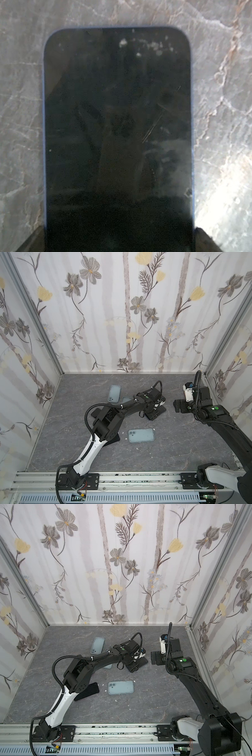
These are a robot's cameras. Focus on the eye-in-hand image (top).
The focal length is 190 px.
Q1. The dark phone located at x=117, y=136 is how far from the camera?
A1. Roughly 0.090 m.

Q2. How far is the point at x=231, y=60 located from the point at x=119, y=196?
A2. About 0.085 m.

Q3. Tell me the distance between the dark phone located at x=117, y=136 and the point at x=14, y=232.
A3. 0.074 m

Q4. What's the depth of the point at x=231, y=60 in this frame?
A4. I'd say 0.097 m.

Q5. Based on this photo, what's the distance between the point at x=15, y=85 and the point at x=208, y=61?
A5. Around 0.100 m, point to point.

